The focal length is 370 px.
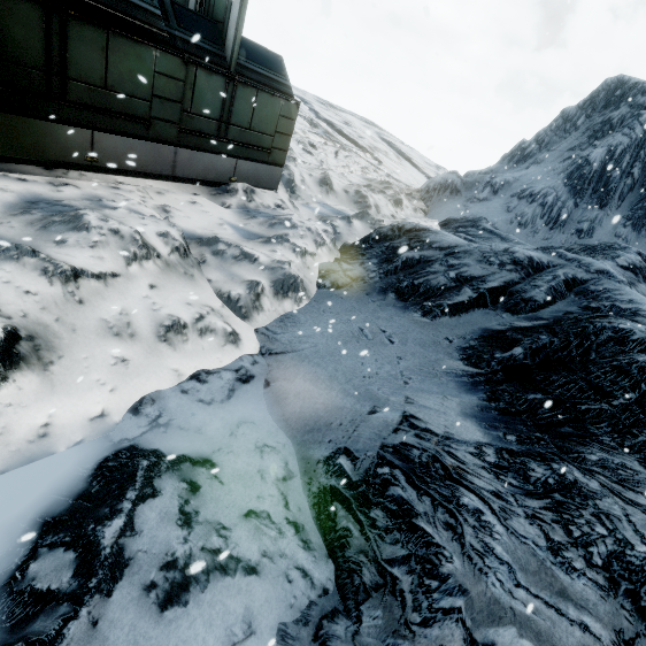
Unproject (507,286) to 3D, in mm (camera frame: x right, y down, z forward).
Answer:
(4351, -851, 8682)

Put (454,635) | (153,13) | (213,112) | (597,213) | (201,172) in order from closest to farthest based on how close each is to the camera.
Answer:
1. (454,635)
2. (153,13)
3. (213,112)
4. (201,172)
5. (597,213)

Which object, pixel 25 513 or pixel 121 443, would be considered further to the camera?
pixel 121 443

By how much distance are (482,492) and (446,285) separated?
17.8 feet

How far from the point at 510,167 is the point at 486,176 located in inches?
119

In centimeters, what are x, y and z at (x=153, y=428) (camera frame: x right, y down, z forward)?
(-201, 125, 436)

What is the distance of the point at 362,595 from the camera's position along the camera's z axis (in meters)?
3.21

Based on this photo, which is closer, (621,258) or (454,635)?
(454,635)

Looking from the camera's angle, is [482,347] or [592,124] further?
[592,124]

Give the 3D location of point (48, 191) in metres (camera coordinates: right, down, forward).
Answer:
(-5.04, -2.42, 6.75)

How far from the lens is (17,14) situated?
19.0ft

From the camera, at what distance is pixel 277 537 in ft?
11.9

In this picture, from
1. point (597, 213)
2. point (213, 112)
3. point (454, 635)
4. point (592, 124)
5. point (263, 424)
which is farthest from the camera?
point (592, 124)

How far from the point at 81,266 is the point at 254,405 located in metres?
3.01

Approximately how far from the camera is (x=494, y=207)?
20.8m

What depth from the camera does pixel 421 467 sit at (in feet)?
14.0

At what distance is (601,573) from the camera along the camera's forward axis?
3.08m

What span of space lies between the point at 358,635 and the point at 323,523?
1.05m

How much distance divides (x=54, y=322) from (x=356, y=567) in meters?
4.34

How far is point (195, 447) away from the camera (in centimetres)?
437

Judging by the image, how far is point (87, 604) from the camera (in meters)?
2.63

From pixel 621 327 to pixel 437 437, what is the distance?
395 cm

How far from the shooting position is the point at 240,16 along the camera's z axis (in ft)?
27.8
